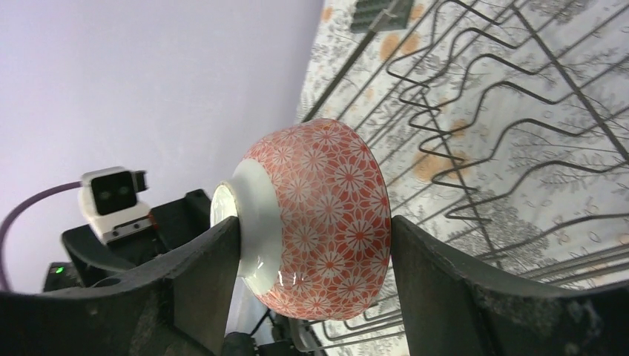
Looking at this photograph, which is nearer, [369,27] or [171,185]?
[369,27]

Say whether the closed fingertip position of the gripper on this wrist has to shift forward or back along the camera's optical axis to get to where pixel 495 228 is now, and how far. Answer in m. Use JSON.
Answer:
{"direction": "forward", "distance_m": 0.142}

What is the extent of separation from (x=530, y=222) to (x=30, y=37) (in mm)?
713

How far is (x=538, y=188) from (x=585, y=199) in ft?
0.109

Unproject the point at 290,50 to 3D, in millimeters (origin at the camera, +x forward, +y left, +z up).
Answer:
(675, 57, 276)

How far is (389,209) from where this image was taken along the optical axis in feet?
0.451

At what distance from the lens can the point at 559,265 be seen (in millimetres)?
245

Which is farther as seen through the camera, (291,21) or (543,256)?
(291,21)

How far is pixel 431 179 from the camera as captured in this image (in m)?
0.359

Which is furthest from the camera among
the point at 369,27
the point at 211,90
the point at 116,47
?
the point at 211,90

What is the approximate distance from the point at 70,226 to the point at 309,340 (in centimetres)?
50.8

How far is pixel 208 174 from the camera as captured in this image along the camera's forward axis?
70.0cm

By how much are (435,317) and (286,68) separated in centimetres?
66.8

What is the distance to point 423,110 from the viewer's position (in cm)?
37.9

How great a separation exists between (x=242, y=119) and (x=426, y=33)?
424 millimetres

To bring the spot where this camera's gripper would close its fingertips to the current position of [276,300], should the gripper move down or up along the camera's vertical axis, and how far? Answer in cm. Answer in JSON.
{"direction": "down", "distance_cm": 3.3}

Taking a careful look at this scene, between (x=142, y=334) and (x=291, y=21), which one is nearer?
(x=142, y=334)

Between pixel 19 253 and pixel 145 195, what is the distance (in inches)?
9.42

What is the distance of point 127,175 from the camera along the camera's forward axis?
332 millimetres

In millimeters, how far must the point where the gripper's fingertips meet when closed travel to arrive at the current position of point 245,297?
775

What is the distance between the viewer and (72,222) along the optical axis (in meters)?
0.616

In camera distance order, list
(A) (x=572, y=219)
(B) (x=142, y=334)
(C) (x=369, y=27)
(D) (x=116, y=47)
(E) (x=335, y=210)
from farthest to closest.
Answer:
(D) (x=116, y=47)
(C) (x=369, y=27)
(A) (x=572, y=219)
(E) (x=335, y=210)
(B) (x=142, y=334)

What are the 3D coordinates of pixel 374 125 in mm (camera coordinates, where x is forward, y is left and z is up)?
(453, -81, 79)

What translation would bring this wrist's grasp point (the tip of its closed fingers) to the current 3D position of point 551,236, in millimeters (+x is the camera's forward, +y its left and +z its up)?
(102, -186, -26)

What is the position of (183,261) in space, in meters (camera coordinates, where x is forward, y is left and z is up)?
(0.088, 0.037, -0.022)

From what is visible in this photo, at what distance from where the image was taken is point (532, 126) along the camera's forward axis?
0.271 metres

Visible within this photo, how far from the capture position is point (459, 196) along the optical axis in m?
0.326
